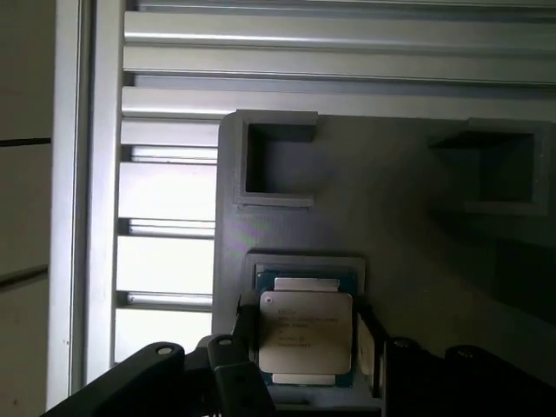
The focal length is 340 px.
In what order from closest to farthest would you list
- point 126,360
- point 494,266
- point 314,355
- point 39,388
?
point 126,360 → point 314,355 → point 494,266 → point 39,388

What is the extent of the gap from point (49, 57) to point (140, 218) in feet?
3.633

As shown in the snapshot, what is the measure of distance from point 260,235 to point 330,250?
0.037m

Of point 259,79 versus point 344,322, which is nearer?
point 344,322

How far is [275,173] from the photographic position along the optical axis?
0.176 metres

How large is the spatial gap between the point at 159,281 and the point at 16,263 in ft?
3.626

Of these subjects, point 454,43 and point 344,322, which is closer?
point 344,322

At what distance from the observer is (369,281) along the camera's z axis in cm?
17.7

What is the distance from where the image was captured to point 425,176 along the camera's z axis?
0.574 ft

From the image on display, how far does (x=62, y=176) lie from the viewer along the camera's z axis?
18.3cm

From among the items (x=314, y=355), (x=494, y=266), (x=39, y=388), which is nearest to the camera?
(x=314, y=355)

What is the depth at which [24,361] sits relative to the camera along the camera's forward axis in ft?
3.395

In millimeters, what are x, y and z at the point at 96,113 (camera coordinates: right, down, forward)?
(-98, -53, 183)

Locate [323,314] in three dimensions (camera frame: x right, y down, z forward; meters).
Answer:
(0.020, 0.045, 0.153)

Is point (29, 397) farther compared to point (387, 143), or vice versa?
point (29, 397)

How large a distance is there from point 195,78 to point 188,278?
10.7 cm

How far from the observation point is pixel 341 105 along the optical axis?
0.590ft

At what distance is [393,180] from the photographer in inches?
6.90

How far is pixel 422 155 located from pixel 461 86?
0.148 ft

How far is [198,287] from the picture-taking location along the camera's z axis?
184mm

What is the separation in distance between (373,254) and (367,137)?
2.37 inches

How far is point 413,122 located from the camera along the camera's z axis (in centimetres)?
17.6

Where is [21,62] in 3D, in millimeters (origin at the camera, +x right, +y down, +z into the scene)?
(-756, -439, 996)
